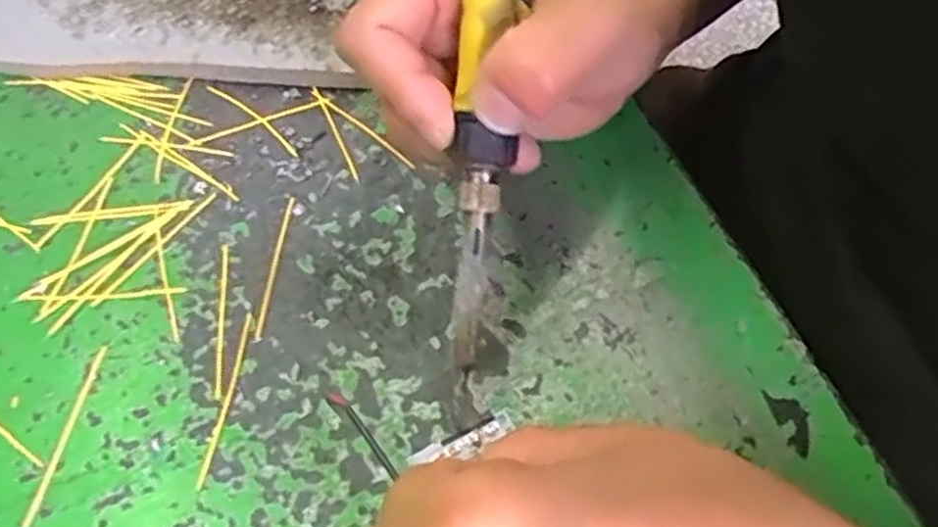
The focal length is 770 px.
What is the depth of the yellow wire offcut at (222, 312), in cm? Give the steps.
Edge pixels: (225, 244), (217, 399)
True size: about 5.0 cm
Apparent size = sqrt((225 - 217)^2 + (399 - 244)^2) = 155 px
Distance = focal length * true size / apparent size = 770 * 5.0 / 155 = 24.8 cm
